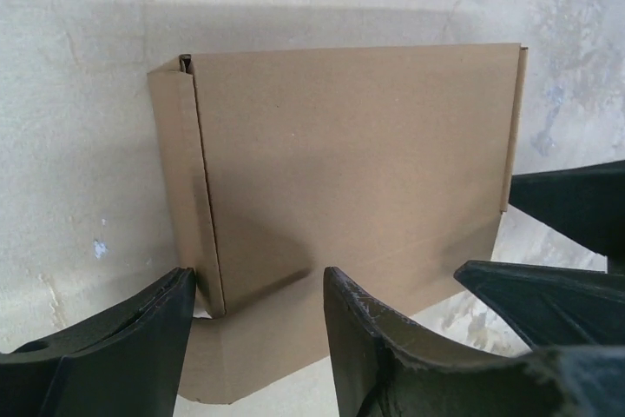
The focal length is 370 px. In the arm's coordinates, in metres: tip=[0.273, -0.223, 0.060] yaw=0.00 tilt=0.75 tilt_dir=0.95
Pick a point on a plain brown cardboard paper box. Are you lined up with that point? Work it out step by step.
Plain brown cardboard paper box: pixel (339, 148)
Where the gripper would land if it went straight down: (257, 275)
Offset right in the picture ≈ 0.034 m
Offset up in the picture ≈ 0.049 m
Picture right, in the arm's axes = (cos(yaw), sin(yaw)) = (cos(0.00), sin(0.00)) = (1.000, 0.000)
Picture up, in the arm's axes = (-sin(yaw), cos(yaw)) = (0.000, 1.000)
Move = offset right · picture right + offset up · picture up = 0.034 · (1.000, 0.000) + 0.049 · (0.000, 1.000) = (0.034, 0.049) m
New position = tip + move = (0.273, -0.223) + (0.034, 0.049) = (0.307, -0.174) m
Distance to move = √(0.034² + 0.049²) = 0.060 m
Lined up (within 0.02 m)? 0.060 ≥ 0.02, so no
